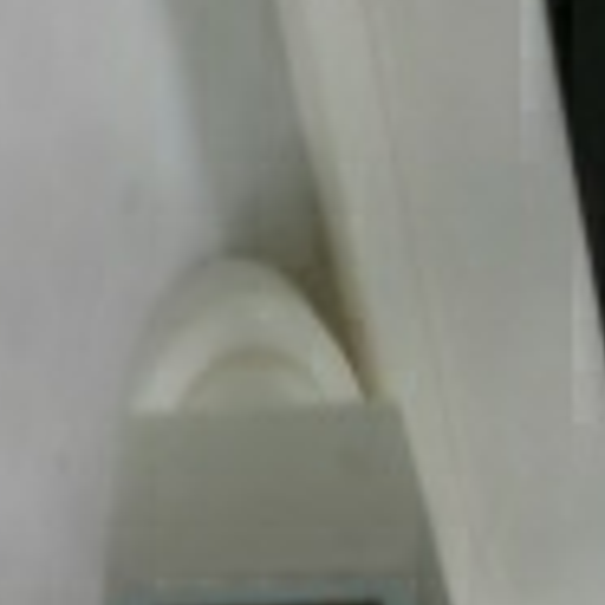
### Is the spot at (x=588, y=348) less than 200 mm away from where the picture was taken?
yep

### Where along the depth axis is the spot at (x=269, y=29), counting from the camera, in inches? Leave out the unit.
5.9

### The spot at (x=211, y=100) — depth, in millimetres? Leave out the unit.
149

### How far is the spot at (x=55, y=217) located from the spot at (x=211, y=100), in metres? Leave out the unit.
0.025

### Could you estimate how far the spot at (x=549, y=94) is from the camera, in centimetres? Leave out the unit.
12.9

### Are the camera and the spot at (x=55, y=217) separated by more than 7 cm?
yep

